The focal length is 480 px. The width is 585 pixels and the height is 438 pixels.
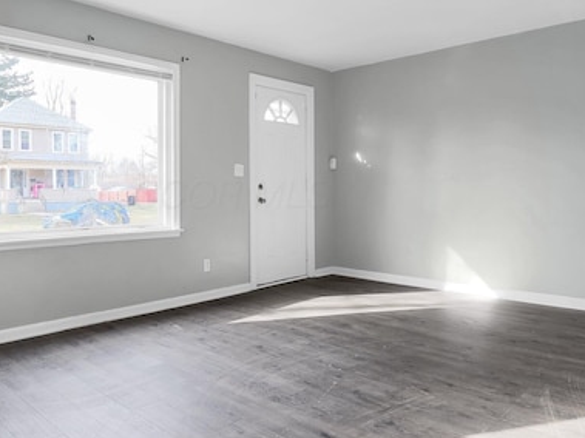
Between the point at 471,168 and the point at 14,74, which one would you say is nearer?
the point at 14,74

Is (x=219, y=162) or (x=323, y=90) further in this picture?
(x=323, y=90)

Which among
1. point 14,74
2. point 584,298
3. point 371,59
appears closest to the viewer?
point 14,74

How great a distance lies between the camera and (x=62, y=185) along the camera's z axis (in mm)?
3691

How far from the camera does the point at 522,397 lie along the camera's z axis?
9.18ft

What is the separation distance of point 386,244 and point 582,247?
1.94 metres

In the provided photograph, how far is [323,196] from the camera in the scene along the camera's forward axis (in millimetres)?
6348

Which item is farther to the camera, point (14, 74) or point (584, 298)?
point (584, 298)

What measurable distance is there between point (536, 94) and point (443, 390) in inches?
134

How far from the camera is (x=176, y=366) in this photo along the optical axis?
3031mm

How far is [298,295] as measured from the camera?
519 cm

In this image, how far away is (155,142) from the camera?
4.40 metres

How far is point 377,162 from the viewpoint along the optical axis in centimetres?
605

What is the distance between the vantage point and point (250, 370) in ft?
9.87

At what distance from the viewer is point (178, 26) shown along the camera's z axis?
4368mm

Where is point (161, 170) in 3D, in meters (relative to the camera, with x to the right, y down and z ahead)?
(-1.26, -0.47, 4.46)

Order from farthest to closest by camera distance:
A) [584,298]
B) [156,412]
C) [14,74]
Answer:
[584,298], [14,74], [156,412]

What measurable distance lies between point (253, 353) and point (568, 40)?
160 inches

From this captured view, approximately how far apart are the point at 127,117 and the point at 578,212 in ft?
13.9

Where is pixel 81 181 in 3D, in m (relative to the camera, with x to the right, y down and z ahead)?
(-1.77, -0.32, 3.82)

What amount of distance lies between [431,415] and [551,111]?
11.8ft

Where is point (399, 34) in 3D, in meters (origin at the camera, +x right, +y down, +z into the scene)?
(1.04, -1.85, 4.91)

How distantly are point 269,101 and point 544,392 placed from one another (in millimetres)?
3881
